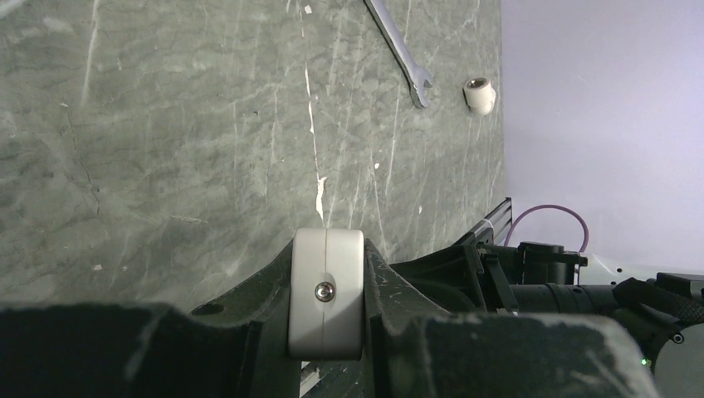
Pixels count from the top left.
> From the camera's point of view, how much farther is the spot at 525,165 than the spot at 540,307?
50.2 cm
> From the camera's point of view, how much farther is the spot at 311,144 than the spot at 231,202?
5.5 cm
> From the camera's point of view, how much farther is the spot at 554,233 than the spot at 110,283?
59.7 cm
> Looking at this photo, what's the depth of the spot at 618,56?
62.8 cm
